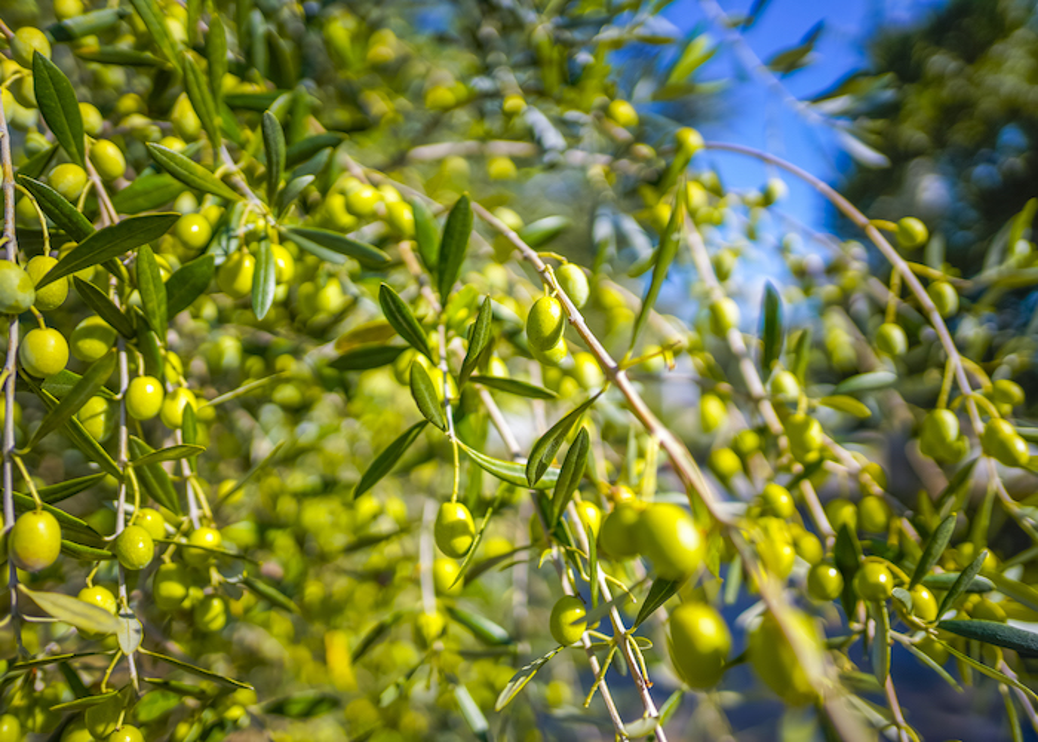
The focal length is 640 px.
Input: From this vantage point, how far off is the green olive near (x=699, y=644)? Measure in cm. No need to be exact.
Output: Around 13 cm.
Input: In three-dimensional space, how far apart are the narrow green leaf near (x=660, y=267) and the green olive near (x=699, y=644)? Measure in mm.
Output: Roughly 93 mm.
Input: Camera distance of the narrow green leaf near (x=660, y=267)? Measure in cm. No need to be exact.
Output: Estimated at 17 cm.
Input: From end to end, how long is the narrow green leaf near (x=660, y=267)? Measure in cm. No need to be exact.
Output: That's around 4 cm.
